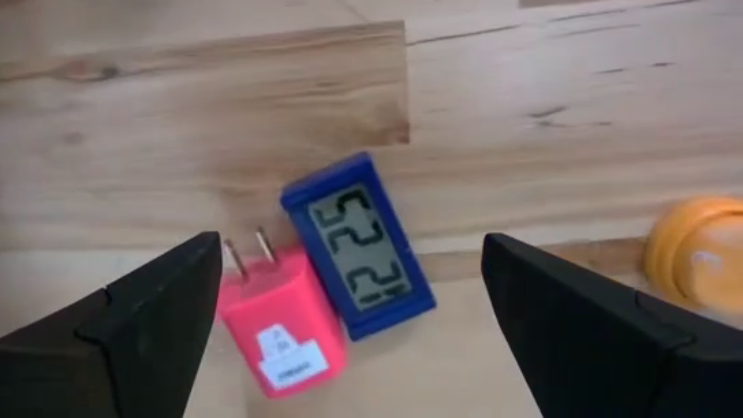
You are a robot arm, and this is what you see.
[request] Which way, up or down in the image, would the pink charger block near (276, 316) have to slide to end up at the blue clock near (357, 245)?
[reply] Up
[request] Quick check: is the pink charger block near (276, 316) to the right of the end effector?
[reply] No
